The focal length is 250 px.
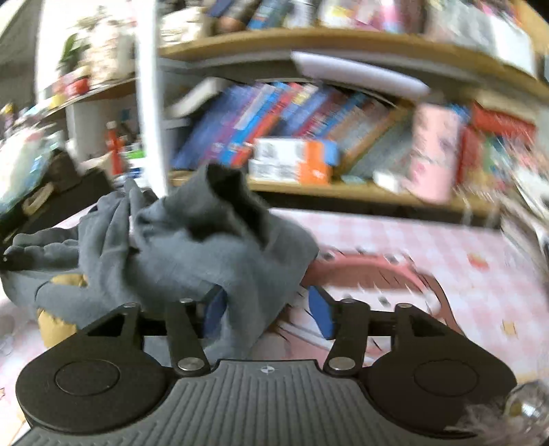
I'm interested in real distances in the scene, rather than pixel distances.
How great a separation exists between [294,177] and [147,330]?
1.351ft

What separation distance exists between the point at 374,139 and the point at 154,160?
1.454 feet

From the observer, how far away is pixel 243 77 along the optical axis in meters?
0.53

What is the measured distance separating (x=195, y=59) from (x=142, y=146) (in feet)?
0.99

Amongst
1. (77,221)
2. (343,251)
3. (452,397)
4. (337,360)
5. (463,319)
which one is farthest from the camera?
(77,221)

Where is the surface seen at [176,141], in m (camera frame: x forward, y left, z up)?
(0.556, 0.208, 0.204)

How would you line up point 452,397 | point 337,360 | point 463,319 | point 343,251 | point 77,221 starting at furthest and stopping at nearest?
point 77,221
point 343,251
point 463,319
point 337,360
point 452,397

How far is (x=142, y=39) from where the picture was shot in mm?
375

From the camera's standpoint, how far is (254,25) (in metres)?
0.40

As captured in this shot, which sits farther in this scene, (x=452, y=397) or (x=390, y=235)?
(x=390, y=235)

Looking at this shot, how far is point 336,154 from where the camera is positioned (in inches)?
16.73

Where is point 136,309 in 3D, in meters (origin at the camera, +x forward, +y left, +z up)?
(0.081, 0.046, -0.029)

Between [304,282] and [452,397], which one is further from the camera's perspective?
[304,282]

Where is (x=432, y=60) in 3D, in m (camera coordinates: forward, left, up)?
(0.341, -0.330, 0.331)

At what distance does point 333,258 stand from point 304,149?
0.715 ft

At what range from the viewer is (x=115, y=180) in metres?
0.66

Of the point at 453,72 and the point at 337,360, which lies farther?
the point at 453,72

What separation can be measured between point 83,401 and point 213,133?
553 mm

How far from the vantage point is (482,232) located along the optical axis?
34.7 cm

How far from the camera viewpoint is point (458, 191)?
39.8 cm

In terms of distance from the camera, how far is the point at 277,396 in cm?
4.6

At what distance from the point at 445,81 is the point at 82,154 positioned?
104.9 cm

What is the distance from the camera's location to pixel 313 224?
0.40 metres
